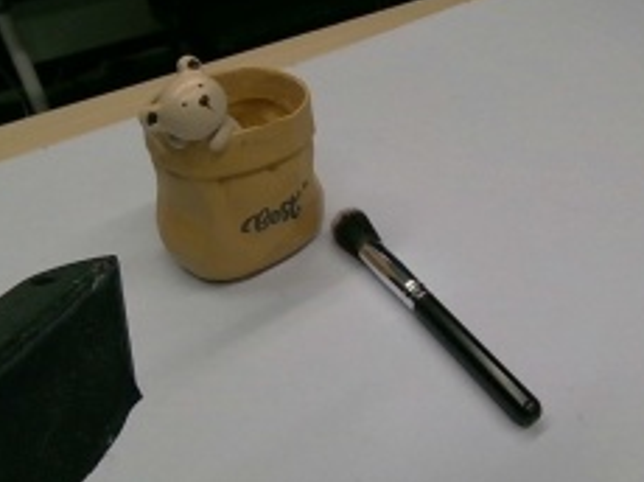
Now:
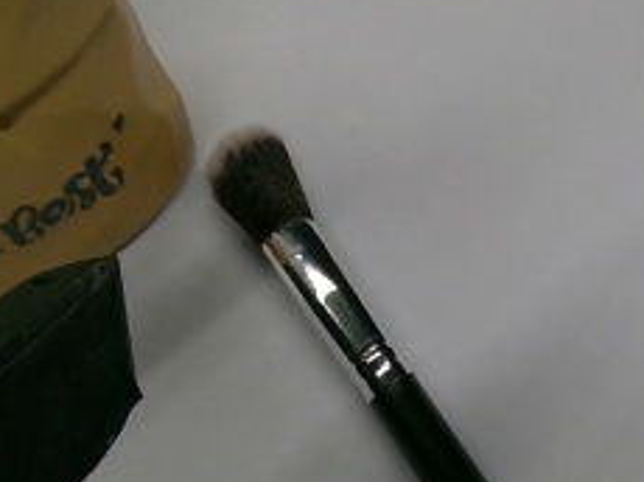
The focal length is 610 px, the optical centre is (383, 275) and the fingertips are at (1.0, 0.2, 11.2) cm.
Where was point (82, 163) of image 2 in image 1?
[289, 197]
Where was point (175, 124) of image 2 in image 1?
[320, 200]
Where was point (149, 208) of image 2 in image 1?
[304, 236]
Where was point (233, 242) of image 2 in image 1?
[341, 258]
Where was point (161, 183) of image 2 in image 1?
[310, 226]
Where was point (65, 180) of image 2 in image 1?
[282, 202]
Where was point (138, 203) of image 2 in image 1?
[302, 231]
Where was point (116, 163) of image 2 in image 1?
[299, 203]
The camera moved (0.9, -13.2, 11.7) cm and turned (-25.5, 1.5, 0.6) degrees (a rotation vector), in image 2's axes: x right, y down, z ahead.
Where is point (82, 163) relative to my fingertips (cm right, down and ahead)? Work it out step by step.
In image 1: (289, 197)
Lens distortion: small
With the camera's turn undone = (289, 197) rotated by (25.5, -1.5, -0.6) degrees = (251, -118)
Parallax in y = -118 - 163 = -281 px
Pixels from centre = -118 - 275 = -393 px
Depth = (focal length * move down - pixels from centre * move ahead) / parallax = (610 * (-13.2) - (-393) * 11.7) / (-281) = (-8052 - (-4598.1)) / (-281) = -3453.9 / (-281) = 12.3 cm
Right of the camera = (x - centre x) * depth / focal length = (82 - 383) * 12.3 / 610 = -6.1 cm
Down from the camera = (y - centre y) * depth / focal length = (163 - 275) * 12.3 / 610 = -2.3 cm
Offset = (right, down, depth) - fingertips = (-6.1, -2.3, 12.3) - (1.0, 0.2, 11.2) = (-7.1, -2.5, 1.1) cm
Between the fingers? no
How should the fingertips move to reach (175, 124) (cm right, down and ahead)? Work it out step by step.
In image 1: (320, 200)
Lens distortion: small
With the camera's turn undone = (320, 200) rotated by (25.5, -1.5, -0.6) degrees = (288, -114)
Parallax in y = -114 - 124 = -238 px
Pixels from centre = -114 - 275 = -389 px
Depth = (focal length * move down - pixels from centre * move ahead) / parallax = (610 * (-13.2) - (-389) * 11.7) / (-238) = (-8052 - (-4551.3)) / (-238) = -3500.7 / (-238) = 14.7 cm
Right of the camera = (x - centre x) * depth / focal length = (175 - 383) * 14.7 / 610 = -5.0 cm
Down from the camera = (y - centre y) * depth / focal length = (124 - 275) * 14.7 / 610 = -3.6 cm
Offset = (right, down, depth) - fingertips = (-5.0, -3.6, 14.7) - (1.0, 0.2, 11.2) = (-6.0, -3.8, 3.5) cm
Between the fingers? no
